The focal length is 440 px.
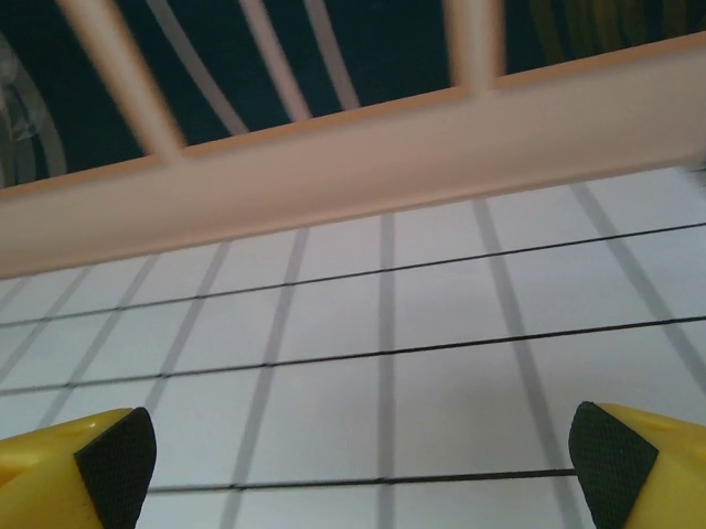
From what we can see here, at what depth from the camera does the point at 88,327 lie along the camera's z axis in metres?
0.467

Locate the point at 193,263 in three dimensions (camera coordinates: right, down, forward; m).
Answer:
(-0.189, -0.006, 0.516)

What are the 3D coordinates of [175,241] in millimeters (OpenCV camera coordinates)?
(-235, -36, 578)

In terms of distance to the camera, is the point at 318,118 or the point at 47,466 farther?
the point at 318,118

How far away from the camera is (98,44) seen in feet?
1.421

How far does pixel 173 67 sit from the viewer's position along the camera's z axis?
17.41 inches

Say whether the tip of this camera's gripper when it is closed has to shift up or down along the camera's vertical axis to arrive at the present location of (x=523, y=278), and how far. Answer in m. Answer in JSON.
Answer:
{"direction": "up", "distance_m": 0.027}

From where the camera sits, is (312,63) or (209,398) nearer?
(209,398)

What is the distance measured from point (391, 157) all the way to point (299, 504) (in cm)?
35.7

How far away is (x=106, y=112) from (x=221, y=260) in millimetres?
204

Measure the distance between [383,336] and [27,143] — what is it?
1.579ft

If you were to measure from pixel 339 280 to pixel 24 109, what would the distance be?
0.405 m

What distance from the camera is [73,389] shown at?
399 millimetres

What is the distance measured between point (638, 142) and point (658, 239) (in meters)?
0.155

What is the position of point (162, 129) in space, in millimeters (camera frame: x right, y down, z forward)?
(-213, -157, 485)

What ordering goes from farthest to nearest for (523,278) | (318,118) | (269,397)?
(318,118) > (523,278) > (269,397)

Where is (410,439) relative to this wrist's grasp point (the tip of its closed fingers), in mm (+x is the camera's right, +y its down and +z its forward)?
(36, 77, 191)

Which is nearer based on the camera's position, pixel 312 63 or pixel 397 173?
pixel 312 63

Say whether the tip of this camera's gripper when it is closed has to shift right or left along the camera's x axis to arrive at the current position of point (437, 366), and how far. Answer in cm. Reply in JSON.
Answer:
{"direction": "right", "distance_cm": 6.1}

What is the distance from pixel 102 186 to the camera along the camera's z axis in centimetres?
53.8

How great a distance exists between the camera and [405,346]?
34.4cm

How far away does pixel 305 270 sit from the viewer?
451 mm

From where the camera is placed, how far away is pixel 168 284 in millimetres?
494

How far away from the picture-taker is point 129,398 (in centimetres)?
37.2

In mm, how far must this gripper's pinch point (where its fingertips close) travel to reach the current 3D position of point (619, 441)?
48

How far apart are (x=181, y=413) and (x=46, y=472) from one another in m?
0.306

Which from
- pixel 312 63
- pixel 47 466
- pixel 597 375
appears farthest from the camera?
pixel 312 63
